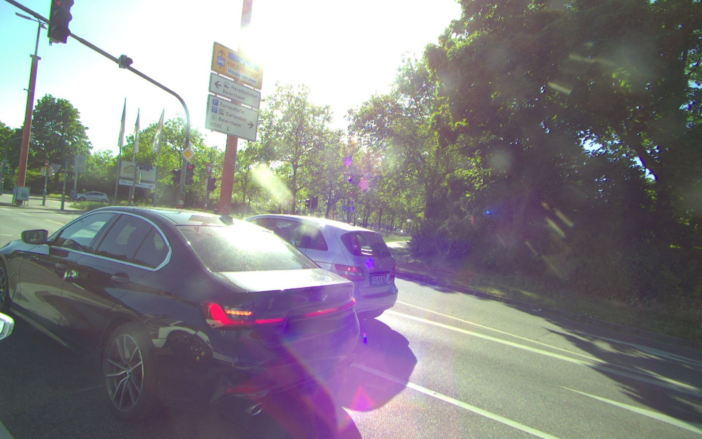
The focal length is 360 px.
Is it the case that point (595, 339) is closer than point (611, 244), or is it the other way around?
point (595, 339)

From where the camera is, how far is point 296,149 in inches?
1297

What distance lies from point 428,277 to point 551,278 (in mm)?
4068

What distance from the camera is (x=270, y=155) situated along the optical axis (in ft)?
108

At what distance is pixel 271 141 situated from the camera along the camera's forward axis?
114ft

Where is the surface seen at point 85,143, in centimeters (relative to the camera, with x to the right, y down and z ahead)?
(-4182, -1292, 5653)

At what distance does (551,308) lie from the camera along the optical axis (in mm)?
9870

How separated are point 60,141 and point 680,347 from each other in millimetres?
67954

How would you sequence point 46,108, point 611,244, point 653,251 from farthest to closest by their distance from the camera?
point 46,108 → point 611,244 → point 653,251

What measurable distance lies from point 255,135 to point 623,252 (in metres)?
13.4

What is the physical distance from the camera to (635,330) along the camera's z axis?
844 cm

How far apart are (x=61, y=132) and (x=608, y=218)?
65.9 m

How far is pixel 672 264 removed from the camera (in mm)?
11465

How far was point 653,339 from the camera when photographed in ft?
26.7

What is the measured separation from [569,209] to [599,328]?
330 inches

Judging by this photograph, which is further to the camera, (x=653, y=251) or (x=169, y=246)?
(x=653, y=251)

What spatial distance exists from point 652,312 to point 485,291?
438cm

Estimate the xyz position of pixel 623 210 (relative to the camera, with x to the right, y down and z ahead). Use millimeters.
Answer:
(10038, -654, 13375)

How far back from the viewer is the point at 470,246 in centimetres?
1540

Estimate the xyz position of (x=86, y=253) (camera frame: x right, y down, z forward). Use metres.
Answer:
(-2.72, 0.24, 3.69)

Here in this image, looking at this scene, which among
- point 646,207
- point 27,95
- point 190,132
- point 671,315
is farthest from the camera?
point 190,132

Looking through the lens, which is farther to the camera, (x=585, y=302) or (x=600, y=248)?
(x=600, y=248)

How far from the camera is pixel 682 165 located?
937 cm
